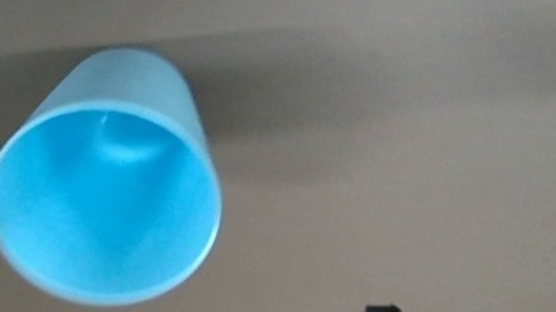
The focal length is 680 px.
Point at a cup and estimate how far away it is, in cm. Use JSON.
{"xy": [101, 197], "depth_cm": 27.9}
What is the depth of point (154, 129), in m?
0.303
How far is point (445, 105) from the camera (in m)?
0.302
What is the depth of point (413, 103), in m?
0.302
